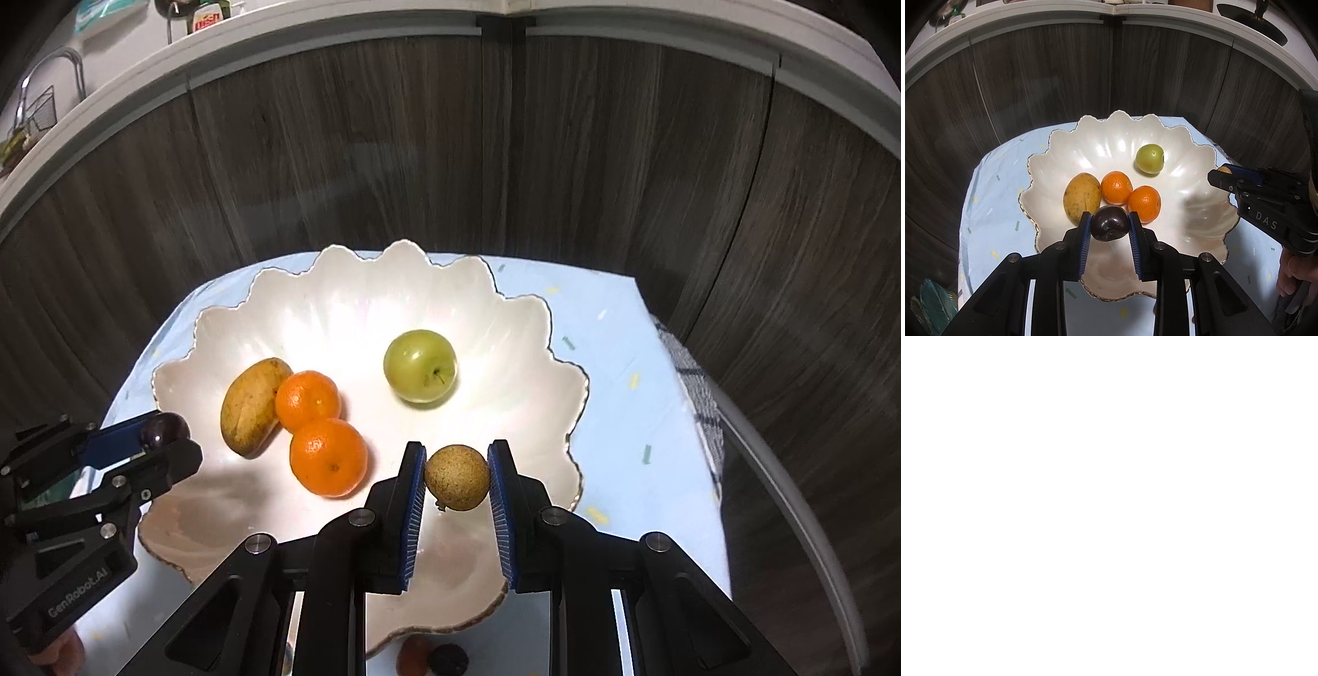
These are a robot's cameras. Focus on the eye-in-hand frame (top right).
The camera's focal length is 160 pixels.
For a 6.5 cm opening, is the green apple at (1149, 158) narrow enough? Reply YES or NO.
YES
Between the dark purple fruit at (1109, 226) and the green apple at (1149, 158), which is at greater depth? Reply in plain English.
From the camera's viewpoint, the farther of the dark purple fruit at (1109, 226) and the green apple at (1149, 158) is the green apple.
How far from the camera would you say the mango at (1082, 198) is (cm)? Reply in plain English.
Seen from the camera, the mango at (1082, 198) lies at a depth of 19.0 cm.
